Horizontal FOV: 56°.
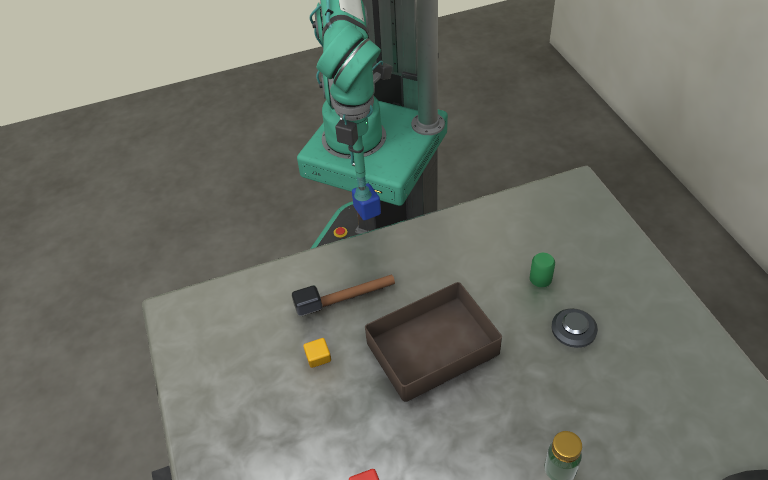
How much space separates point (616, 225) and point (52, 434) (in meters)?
1.88

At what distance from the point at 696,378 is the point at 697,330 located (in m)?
0.11

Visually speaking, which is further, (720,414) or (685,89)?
(685,89)

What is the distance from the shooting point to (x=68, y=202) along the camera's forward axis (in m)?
3.09

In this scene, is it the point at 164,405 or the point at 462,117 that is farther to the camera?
the point at 462,117

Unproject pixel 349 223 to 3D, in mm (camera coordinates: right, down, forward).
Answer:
(-121, -58, 2562)

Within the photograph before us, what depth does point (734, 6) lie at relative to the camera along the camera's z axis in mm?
2414

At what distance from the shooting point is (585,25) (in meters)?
3.31

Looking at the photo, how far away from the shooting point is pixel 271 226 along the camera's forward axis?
2932 mm

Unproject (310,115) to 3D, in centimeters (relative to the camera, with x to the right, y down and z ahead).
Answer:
(-34.2, -57.9, 339.1)

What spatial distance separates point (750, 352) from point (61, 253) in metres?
2.57

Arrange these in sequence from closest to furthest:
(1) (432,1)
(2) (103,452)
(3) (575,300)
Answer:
(3) (575,300) < (1) (432,1) < (2) (103,452)

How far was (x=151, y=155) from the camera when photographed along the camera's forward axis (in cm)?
326.2

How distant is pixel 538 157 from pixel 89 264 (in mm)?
1886

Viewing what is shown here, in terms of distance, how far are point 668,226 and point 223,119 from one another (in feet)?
6.58

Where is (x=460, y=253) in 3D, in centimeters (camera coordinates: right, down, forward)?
(16.9, 3.0, 161.4)

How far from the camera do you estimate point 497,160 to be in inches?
122.83

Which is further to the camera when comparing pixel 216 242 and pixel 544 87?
pixel 544 87

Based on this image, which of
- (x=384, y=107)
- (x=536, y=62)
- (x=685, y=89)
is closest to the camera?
(x=384, y=107)

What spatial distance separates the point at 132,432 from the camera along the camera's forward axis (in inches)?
92.78

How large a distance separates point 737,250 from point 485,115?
121.0 cm

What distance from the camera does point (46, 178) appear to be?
3197 mm

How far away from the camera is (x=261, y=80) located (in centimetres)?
359.4
